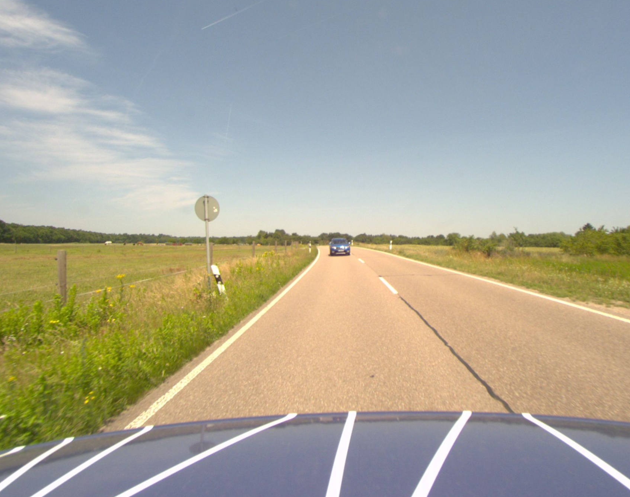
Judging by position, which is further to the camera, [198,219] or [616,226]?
[616,226]

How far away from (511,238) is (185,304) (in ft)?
106

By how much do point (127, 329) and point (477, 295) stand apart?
7949 millimetres

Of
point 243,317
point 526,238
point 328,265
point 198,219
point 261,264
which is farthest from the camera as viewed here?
point 526,238

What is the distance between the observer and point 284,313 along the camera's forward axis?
26.4 feet

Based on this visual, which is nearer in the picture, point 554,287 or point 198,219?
point 198,219

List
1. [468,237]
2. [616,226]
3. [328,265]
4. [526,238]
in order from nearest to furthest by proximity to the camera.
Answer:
[328,265] → [468,237] → [526,238] → [616,226]

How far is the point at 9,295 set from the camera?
38.8 feet

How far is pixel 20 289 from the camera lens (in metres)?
13.2

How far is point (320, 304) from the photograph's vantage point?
8.89m

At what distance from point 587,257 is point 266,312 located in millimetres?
34512

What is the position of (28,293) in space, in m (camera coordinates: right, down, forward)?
(-8.73, 1.39, 11.57)

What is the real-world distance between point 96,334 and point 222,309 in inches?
109

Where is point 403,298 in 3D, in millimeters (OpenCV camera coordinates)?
(2382, 1341, 8870)

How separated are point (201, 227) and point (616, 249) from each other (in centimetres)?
4474

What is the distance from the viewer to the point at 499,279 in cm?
1082

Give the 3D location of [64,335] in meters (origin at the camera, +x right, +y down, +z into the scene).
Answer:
(-3.74, 1.31, 5.63)

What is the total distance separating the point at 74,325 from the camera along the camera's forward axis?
5.65 m

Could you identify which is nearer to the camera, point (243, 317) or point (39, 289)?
point (243, 317)

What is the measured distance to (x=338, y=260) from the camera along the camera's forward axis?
2526cm

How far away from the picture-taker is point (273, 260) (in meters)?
20.8

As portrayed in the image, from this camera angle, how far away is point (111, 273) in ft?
59.2

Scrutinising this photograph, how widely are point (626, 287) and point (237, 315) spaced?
962 centimetres
